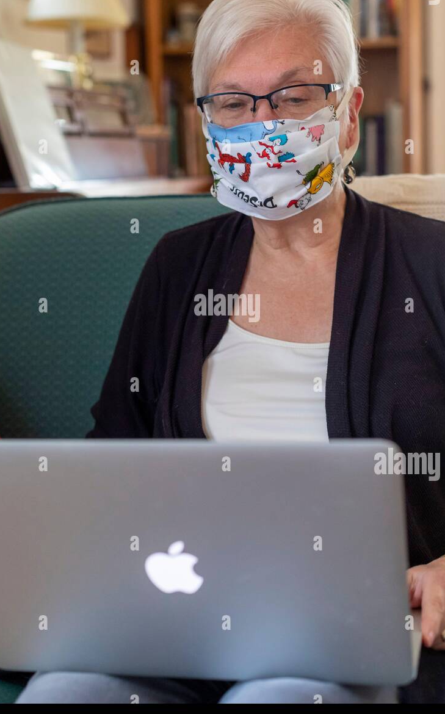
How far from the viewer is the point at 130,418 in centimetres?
129

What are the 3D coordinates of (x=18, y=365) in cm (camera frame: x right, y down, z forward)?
(-31, 1, 148)

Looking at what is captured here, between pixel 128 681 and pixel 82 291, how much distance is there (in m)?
0.72

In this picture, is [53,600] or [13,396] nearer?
[53,600]

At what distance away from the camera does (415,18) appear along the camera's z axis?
3869mm

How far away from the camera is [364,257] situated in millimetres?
1190

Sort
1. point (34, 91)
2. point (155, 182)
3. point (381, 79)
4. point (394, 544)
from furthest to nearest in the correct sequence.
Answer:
1. point (381, 79)
2. point (155, 182)
3. point (34, 91)
4. point (394, 544)

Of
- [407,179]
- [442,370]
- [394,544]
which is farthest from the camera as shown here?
[407,179]

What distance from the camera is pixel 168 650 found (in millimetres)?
830

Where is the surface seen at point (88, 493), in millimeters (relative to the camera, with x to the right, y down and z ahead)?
(-104, 107, 755)

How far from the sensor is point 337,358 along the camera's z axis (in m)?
1.11

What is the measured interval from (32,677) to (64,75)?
2.69m

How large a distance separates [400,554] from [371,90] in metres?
3.87

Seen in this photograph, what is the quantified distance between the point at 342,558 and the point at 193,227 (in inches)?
28.4

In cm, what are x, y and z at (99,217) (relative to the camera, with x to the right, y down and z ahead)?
(-19, -22, 150)

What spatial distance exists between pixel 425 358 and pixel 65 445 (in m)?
0.55

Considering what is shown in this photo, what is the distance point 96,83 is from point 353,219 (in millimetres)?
2425

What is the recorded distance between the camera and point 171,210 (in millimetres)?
1487

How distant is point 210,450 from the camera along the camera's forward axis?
71cm

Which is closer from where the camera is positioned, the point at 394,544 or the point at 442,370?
the point at 394,544

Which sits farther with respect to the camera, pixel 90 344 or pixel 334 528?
pixel 90 344

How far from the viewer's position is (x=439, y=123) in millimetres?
3914

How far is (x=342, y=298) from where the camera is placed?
1151mm
